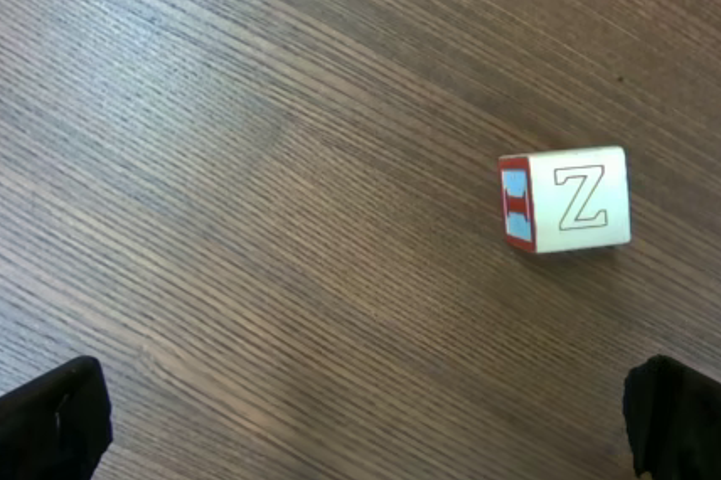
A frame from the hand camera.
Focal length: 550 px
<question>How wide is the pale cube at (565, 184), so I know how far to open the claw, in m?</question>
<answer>0.038 m</answer>
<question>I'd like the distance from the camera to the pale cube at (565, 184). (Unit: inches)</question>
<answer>6.4 in</answer>
